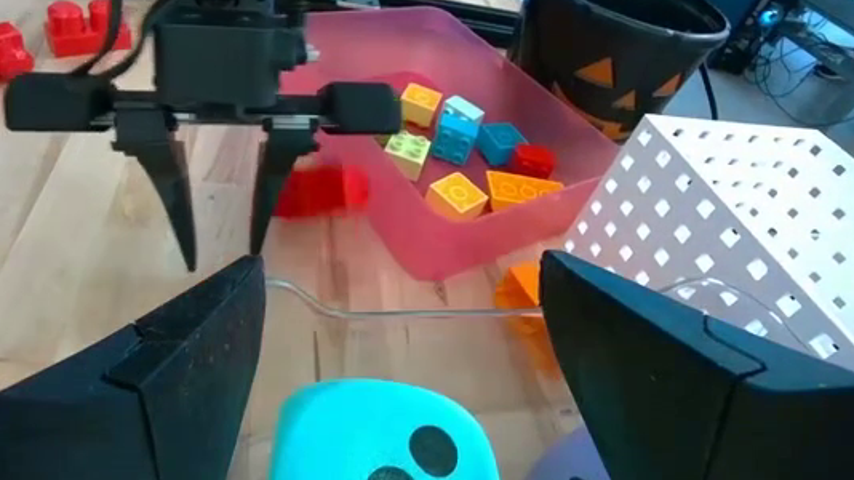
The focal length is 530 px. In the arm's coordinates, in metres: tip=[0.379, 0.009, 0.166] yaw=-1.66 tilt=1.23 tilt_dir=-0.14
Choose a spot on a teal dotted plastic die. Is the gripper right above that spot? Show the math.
Teal dotted plastic die: at (368, 434)
Where the gripper would land: (353, 471)
Error right in the image ~ 0.005 m
Error up in the image ~ 0.012 m
Image right, in the arm's axes = (cos(yaw), sin(yaw)) = (cos(-1.66), sin(-1.66)) = (-0.089, -0.996)
Image up, in the arm's axes = (-sin(yaw), cos(yaw)) = (0.996, -0.089)
Move = error right * image right + error up * image up = 0.005 * (-0.089, -0.996) + 0.012 * (0.996, -0.089) = (0.012, -0.006) m
New position = tip + move = (0.379, 0.009) + (0.012, -0.006) = (0.391, 0.003) m
Length of the move = sqrt(0.012**2 + (-0.006)**2) = 0.013 m
Lined up (within 0.02 m)? 0.013 < 0.02, so yes
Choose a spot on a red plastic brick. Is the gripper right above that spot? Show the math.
Red plastic brick: at (320, 189)
Where the gripper would land: (353, 471)
Error right in the image ~ -0.020 m
Error up in the image ~ 0.205 m
Image right, in the arm's axes = (cos(yaw), sin(yaw)) = (cos(-1.66), sin(-1.66)) = (-0.089, -0.996)
Image up, in the arm's axes = (-sin(yaw), cos(yaw)) = (0.996, -0.089)
Move = error right * image right + error up * image up = -0.020 * (-0.089, -0.996) + 0.205 * (0.996, -0.089) = (0.206, 0.002) m
New position = tip + move = (0.379, 0.009) + (0.206, 0.002) = (0.585, 0.011) m
Length of the move = sqrt(0.206**2 + 0.002**2) = 0.206 m
Lined up (within 0.02 m)? 0.206 >= 0.02, so no
